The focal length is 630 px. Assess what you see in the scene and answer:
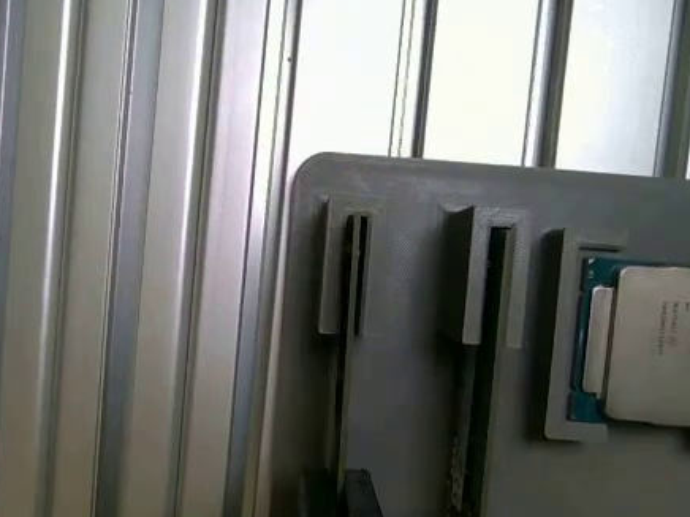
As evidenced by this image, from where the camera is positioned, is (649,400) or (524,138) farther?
(524,138)

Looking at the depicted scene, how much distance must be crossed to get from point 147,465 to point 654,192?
0.551 feet

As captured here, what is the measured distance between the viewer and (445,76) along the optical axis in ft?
0.629

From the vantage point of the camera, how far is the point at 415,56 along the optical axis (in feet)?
0.634

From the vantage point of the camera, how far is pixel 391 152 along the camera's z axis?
7.48 inches

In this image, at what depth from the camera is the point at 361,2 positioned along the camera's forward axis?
190 millimetres

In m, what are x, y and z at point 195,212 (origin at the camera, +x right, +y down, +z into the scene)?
(-0.045, -0.014, 0.184)

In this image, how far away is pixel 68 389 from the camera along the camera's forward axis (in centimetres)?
17.6

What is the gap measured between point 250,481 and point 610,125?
0.151 meters

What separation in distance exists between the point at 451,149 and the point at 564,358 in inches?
2.66

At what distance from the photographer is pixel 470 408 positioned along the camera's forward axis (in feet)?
0.544

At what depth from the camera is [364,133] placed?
7.41 inches

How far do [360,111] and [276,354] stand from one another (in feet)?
0.249

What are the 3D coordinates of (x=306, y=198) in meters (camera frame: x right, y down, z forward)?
(-0.011, -0.017, 0.180)

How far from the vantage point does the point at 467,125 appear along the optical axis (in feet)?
0.628

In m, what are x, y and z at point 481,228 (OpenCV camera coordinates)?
(0.034, -0.007, 0.160)

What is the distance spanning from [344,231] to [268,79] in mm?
58

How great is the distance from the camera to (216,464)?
0.180m

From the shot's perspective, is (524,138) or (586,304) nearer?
(586,304)

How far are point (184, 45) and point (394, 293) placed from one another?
3.76 inches
